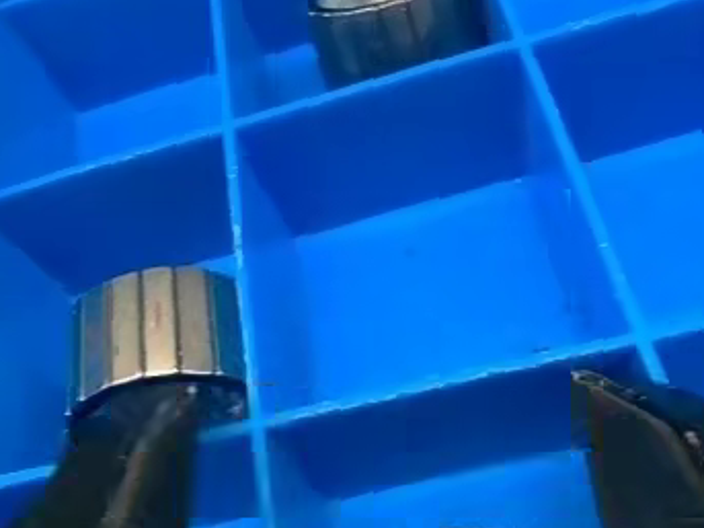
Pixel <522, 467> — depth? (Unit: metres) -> Pixel <522, 467> sits about 0.138 metres away.
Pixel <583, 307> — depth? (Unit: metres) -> Pixel <583, 307> sits about 0.141 metres away.
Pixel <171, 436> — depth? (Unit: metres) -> Pixel <171, 436> sits about 0.086 metres away.
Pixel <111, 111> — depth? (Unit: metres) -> Pixel <111, 111> sits about 0.207 metres away.
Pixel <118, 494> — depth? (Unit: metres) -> Pixel <118, 494> sits about 0.072 metres away.
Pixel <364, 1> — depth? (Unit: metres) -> Pixel <364, 1> sits about 0.166 metres away.
